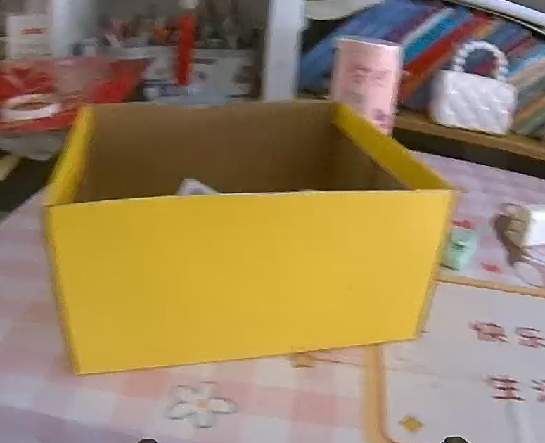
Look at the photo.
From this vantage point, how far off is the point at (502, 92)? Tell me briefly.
I'd say 74.4 cm.
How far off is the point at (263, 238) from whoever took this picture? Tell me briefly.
About 29.4 cm.
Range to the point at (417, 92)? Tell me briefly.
About 81.1 cm from the camera.
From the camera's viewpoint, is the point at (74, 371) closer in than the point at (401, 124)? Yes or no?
yes
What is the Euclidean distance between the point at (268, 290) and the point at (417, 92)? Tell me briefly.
It comes to 60.7 cm.
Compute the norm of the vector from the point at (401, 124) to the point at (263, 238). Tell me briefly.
It's about 55.0 cm.
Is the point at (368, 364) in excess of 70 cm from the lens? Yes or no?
no
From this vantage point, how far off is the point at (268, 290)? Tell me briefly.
It's about 31.2 cm away.
